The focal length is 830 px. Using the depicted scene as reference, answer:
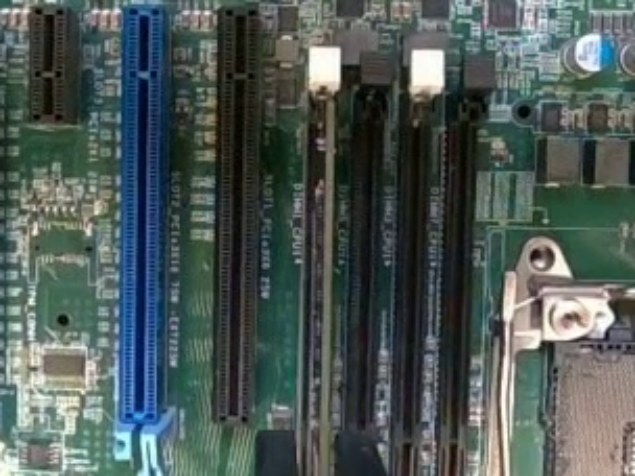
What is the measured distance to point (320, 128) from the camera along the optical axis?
0.178m

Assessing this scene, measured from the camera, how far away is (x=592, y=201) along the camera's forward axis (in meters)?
0.187

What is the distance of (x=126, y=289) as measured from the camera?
0.178m

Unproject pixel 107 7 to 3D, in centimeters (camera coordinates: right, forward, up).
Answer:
(-4.7, 17.9, 5.2)

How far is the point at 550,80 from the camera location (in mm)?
184

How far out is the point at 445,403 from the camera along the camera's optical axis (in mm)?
187

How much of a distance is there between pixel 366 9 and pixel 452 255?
0.189 feet

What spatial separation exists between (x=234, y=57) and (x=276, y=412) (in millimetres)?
80

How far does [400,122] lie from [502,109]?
0.024 metres

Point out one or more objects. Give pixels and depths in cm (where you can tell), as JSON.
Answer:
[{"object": "ram", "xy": [320, 387]}, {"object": "white latch", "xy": [322, 72], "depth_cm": 16.4}]

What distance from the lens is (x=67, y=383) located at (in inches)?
7.32

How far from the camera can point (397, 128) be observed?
18.2cm

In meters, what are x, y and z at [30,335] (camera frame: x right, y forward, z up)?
(-0.066, 0.185, -0.022)

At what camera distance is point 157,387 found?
0.589 ft

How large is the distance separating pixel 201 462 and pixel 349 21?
0.105 m
